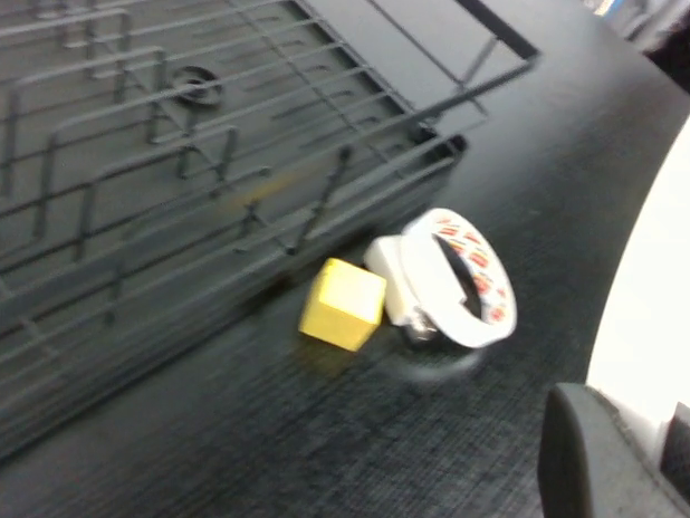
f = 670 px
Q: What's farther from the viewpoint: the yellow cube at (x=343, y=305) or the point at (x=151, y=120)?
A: point at (x=151, y=120)
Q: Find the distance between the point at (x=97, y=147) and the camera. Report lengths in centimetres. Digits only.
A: 42.8
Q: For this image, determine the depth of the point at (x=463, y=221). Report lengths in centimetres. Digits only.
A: 46.3
